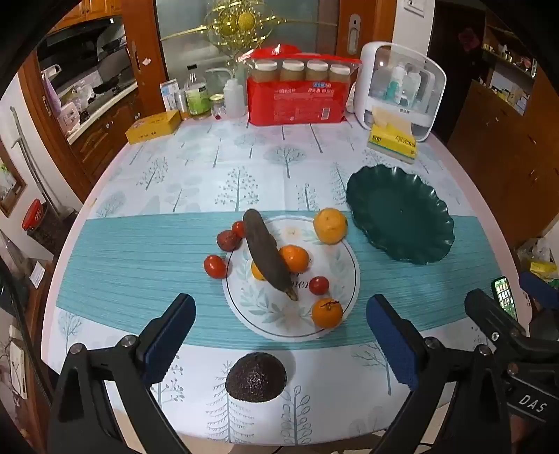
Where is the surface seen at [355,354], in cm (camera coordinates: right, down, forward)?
(10.1, 15.4, 23.9)

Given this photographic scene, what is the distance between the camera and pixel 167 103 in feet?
1.871

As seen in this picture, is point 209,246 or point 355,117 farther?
point 355,117

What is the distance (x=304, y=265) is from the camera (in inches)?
11.03

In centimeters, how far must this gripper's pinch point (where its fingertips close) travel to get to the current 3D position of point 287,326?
15.7

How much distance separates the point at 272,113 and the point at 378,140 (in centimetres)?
28.7

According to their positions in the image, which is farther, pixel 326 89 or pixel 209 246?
pixel 326 89

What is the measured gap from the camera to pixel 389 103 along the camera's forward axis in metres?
0.451

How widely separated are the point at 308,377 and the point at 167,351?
0.702 ft

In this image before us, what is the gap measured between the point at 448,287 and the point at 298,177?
0.358 m

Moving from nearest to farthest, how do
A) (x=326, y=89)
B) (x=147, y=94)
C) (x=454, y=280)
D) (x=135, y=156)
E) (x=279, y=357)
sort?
(x=279, y=357), (x=454, y=280), (x=326, y=89), (x=135, y=156), (x=147, y=94)

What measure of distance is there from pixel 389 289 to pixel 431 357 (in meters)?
0.260

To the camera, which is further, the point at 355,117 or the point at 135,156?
the point at 355,117

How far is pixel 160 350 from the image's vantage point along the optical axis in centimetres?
6.9

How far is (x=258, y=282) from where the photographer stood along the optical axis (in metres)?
0.299

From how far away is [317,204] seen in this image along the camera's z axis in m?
0.381

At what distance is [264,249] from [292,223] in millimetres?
110

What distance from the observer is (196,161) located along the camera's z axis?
1.510 feet

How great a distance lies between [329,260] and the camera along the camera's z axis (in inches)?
12.50

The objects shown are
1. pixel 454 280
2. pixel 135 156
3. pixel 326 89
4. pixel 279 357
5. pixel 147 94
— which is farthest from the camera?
pixel 147 94

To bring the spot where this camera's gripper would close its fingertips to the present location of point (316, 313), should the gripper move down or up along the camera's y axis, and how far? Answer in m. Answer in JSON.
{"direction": "down", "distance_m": 0.059}

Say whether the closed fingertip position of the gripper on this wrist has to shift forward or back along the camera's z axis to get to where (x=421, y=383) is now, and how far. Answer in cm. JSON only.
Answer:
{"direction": "back", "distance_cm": 8.5}

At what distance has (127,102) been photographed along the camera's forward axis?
120.9 cm

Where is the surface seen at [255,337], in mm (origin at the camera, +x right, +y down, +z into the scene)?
(-29, 130, 255)

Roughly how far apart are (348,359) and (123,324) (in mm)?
334

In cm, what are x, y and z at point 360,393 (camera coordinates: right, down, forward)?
(10.5, 20.1, 20.7)

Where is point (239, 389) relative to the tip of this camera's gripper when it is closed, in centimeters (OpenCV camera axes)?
(-4.0, 12.4, 4.8)
